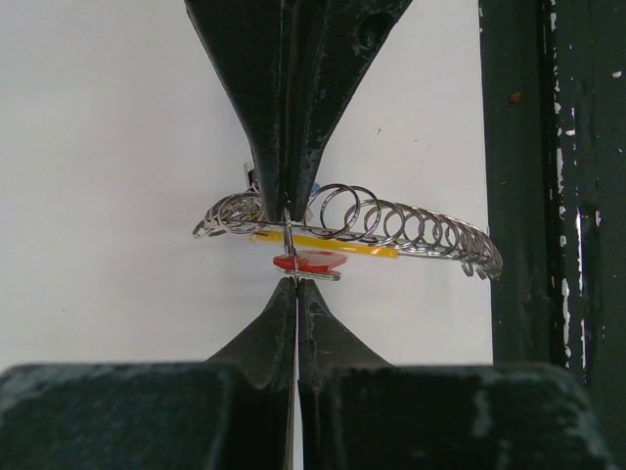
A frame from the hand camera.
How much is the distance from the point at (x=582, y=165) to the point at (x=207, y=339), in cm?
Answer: approximately 30.3cm
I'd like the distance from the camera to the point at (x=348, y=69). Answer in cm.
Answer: approximately 9.8cm
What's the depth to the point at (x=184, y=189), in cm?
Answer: approximately 36.7cm
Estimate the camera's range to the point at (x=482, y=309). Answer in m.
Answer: approximately 0.277m
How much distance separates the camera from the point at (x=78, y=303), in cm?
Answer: approximately 42.0cm
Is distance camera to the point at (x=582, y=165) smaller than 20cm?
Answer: no
